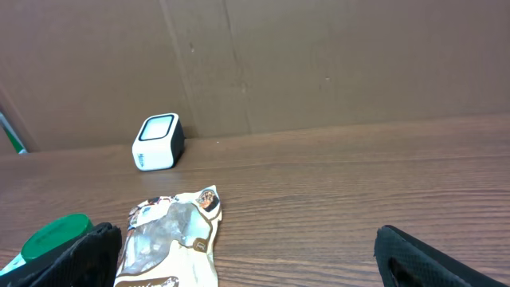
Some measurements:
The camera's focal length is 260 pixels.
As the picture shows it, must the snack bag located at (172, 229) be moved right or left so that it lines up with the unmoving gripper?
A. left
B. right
B.
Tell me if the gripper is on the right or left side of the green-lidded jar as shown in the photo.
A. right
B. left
A.
